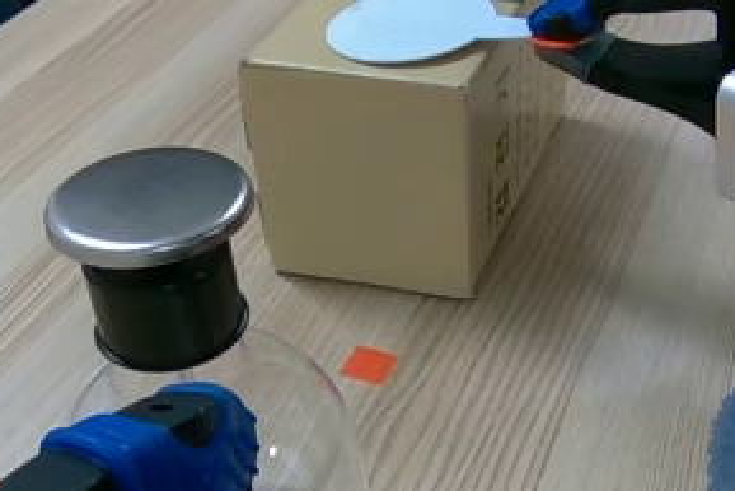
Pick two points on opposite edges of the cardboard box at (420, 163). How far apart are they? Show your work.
Actual size ≈ 13.1 cm
Endpoints: (281, 24), (496, 240)
Size in pixels = √((496 - 281)² + (240 - 24)²) = 305 px
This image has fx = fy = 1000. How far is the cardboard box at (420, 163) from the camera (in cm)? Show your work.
Depth = focal length × actual size / size in pixels = 1000 × 13.1 / 305 = 43.0 cm
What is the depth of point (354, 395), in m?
0.41
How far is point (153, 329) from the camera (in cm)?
24.3
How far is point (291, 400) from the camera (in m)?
0.29
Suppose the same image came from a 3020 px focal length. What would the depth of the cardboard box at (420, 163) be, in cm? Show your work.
Depth = focal length × actual size / size in pixels = 3020 × 13.1 / 305 = 129.7 cm
